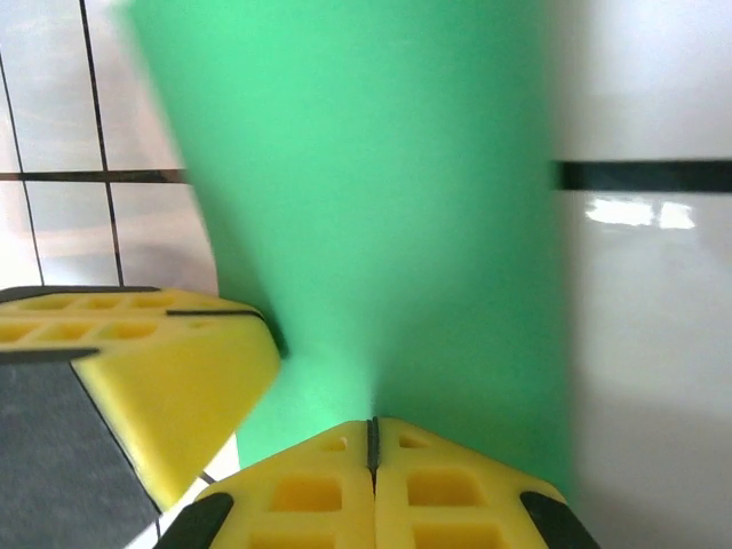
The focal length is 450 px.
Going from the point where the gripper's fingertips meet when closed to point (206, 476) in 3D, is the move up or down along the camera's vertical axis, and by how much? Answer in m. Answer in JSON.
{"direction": "down", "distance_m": 0.033}

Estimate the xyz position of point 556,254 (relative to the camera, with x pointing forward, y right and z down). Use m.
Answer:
(0.066, 0.028, -0.004)

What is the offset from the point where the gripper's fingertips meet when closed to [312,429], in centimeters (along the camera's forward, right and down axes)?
(1.8, -1.5, 0.2)

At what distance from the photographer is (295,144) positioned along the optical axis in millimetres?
95

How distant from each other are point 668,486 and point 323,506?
50 mm

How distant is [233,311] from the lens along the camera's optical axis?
0.352ft

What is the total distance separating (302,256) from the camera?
0.101 metres

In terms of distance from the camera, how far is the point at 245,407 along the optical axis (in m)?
0.101

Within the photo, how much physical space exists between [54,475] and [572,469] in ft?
0.296

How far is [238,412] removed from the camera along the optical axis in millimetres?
99

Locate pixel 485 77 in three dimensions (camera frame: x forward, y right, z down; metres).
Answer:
(0.067, 0.018, -0.030)

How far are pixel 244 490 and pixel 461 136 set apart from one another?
6.3 centimetres

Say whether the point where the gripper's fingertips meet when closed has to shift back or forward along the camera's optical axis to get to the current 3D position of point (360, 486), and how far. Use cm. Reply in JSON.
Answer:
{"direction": "back", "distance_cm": 2.8}

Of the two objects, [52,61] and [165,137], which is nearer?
[165,137]

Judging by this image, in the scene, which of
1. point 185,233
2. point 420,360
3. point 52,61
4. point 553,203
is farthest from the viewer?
point 52,61

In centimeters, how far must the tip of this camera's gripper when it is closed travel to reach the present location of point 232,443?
6.5

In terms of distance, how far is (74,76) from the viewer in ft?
0.521

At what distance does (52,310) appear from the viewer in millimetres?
105

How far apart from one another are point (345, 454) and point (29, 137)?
217 mm

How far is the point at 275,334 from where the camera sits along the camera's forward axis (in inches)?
4.46

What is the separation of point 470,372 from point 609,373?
22 mm

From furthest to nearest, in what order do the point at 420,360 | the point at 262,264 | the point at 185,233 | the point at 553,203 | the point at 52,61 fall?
the point at 52,61 → the point at 185,233 → the point at 262,264 → the point at 420,360 → the point at 553,203

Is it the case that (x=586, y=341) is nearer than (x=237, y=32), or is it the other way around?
(x=586, y=341)

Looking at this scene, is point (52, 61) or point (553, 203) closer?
point (553, 203)

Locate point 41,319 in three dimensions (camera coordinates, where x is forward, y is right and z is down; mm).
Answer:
(98, -71, 9)

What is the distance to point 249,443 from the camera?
0.429ft
